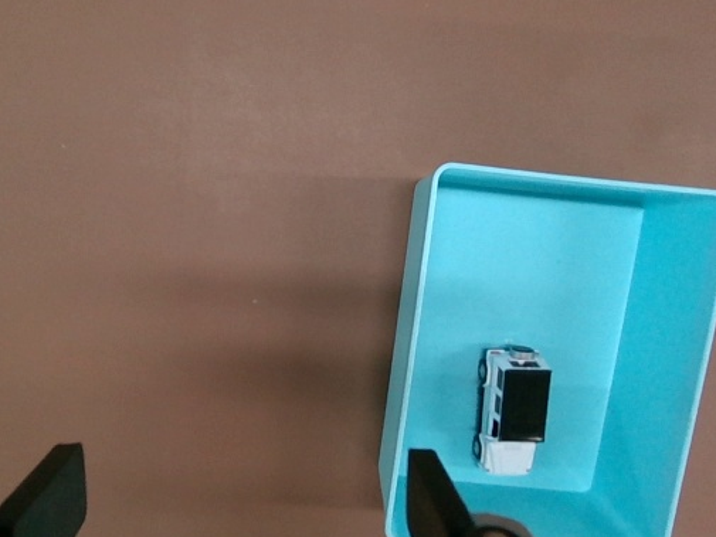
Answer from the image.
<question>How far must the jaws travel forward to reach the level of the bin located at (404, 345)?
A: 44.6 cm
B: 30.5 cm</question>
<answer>B: 30.5 cm</answer>
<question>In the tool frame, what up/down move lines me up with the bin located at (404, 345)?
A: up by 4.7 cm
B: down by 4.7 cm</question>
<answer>B: down by 4.7 cm</answer>
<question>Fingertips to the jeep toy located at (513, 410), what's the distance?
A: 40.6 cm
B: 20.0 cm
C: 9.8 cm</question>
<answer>A: 40.6 cm</answer>
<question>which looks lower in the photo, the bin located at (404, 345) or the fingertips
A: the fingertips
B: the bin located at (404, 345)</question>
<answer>A: the fingertips</answer>
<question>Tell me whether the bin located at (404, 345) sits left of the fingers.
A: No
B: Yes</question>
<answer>A: No</answer>
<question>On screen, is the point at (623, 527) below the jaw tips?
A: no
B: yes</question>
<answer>B: yes</answer>
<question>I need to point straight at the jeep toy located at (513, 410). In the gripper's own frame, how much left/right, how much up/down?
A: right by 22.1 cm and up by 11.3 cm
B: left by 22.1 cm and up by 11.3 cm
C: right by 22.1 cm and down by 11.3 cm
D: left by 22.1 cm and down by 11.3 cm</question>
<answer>C: right by 22.1 cm and down by 11.3 cm</answer>
